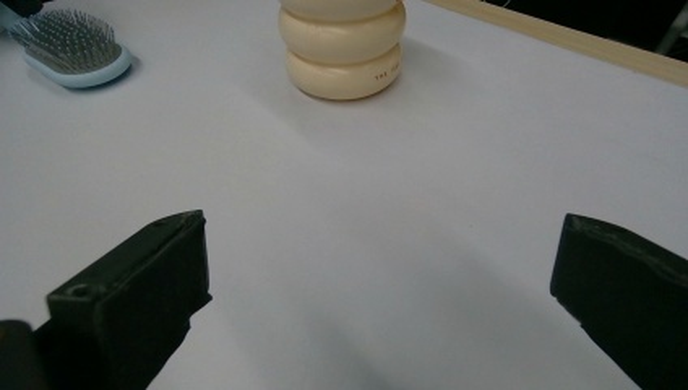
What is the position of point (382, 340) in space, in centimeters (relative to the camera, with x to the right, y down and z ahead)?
(1.9, 7.0, 16.9)

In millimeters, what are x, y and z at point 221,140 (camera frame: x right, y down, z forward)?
(-94, -42, 273)

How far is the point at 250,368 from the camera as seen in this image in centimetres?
16.4

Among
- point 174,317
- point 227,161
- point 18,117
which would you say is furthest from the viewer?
point 18,117

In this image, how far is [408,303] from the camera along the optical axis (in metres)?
0.181

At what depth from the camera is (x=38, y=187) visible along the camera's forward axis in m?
0.250

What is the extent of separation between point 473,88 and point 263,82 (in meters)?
0.187

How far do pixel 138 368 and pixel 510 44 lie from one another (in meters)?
0.396

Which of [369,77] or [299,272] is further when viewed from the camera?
[369,77]

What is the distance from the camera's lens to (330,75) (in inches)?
10.90

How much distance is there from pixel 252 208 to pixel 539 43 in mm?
325

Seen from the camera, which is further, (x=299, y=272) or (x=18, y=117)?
(x=18, y=117)

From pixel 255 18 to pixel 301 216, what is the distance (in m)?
0.306

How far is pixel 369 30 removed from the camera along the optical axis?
25.3 cm

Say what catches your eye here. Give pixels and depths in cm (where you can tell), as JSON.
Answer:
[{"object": "brush", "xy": [72, 41], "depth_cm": 34.2}, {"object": "rings", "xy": [341, 49]}]

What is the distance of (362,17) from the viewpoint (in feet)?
0.803

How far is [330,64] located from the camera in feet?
0.889

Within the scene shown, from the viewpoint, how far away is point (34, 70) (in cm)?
36.0
